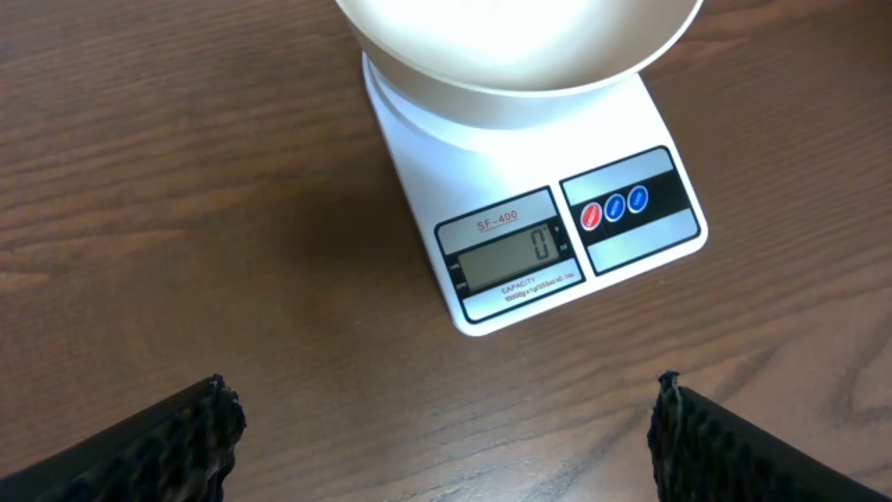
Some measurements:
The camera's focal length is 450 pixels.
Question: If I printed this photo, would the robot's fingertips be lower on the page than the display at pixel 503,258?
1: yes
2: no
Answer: 1

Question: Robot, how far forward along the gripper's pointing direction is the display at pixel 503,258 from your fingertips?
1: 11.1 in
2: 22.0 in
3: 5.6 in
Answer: 3

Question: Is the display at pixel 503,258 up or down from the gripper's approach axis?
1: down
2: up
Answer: 1

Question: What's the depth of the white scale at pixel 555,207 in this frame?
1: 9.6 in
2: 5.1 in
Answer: 1

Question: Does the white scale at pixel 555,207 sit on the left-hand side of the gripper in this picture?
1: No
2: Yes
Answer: 1

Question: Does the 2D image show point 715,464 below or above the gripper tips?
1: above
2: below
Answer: 2

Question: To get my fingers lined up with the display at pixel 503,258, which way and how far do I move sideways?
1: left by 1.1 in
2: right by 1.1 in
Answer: 2

